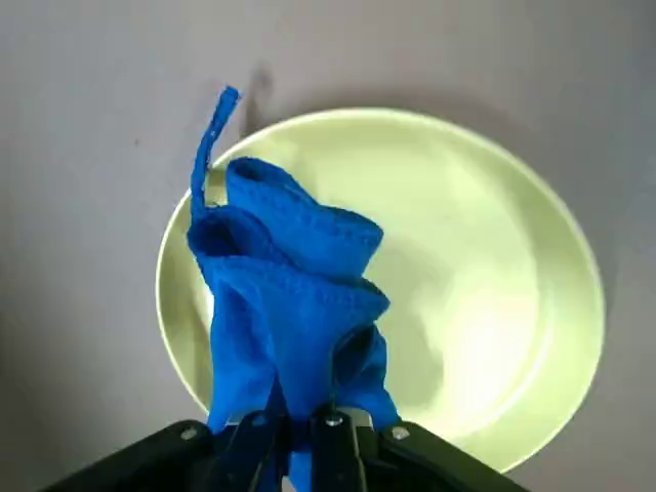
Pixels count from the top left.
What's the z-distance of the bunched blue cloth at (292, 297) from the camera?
12.1 cm.
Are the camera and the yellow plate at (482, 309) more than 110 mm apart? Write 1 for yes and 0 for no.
1
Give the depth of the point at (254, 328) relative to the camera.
14.0 cm.
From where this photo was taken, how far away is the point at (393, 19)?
14.2 cm.
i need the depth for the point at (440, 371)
18.6 cm.
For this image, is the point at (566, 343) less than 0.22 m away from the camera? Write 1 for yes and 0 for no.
1
